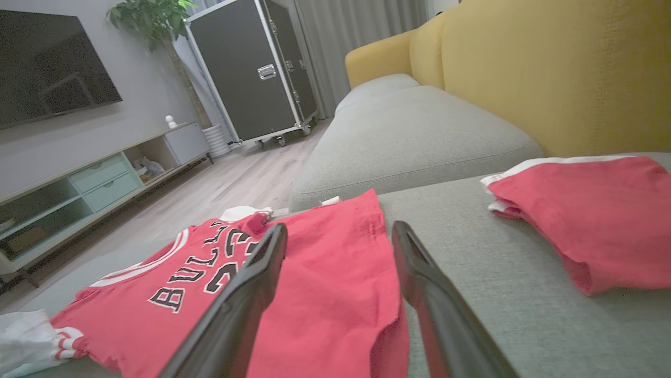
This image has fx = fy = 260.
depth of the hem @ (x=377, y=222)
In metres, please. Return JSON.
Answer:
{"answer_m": 0.28}
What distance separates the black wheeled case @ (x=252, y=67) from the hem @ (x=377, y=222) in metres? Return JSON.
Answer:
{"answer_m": 2.58}
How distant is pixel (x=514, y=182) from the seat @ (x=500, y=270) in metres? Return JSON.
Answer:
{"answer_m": 0.09}
